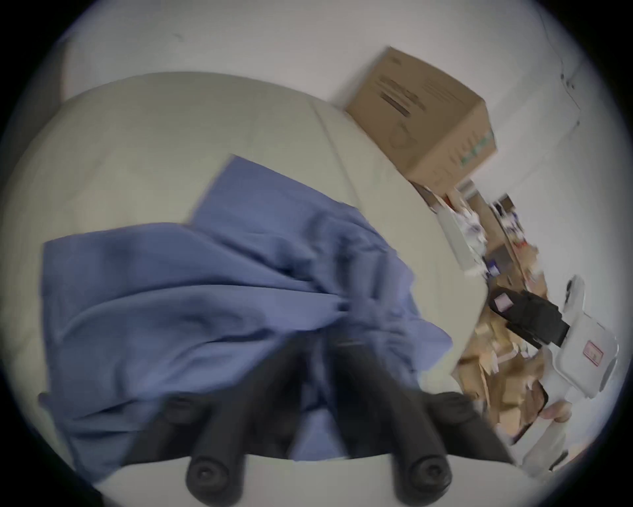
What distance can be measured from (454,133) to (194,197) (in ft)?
2.683

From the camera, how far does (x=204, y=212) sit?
0.634 ft

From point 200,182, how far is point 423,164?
2.519 feet

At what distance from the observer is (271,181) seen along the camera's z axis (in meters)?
0.267

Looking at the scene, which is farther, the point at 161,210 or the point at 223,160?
the point at 223,160

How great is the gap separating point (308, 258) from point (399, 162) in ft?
2.372

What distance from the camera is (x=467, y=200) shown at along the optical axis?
1.253 metres

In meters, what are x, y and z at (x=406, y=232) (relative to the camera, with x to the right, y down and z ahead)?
(0.222, -0.055, 0.432)

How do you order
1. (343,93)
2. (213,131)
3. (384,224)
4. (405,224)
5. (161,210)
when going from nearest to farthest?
(161,210) < (213,131) < (384,224) < (405,224) < (343,93)

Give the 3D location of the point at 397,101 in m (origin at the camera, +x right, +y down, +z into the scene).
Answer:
(0.372, -0.705, 0.624)

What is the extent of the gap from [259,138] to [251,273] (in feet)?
0.985

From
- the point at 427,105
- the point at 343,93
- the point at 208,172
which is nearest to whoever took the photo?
the point at 208,172

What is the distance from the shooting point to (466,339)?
38.1cm

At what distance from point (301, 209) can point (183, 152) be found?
214 millimetres

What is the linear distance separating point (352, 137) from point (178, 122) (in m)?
0.583

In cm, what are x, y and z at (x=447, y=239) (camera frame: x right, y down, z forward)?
(51.9, -5.8, 63.1)

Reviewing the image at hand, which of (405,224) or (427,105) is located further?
(427,105)

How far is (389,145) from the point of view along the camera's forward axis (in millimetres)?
716

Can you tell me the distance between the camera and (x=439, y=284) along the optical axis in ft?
1.364

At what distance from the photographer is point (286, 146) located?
0.352 meters

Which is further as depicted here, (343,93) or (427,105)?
(343,93)

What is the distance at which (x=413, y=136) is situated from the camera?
614mm

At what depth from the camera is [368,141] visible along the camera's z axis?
0.707 meters
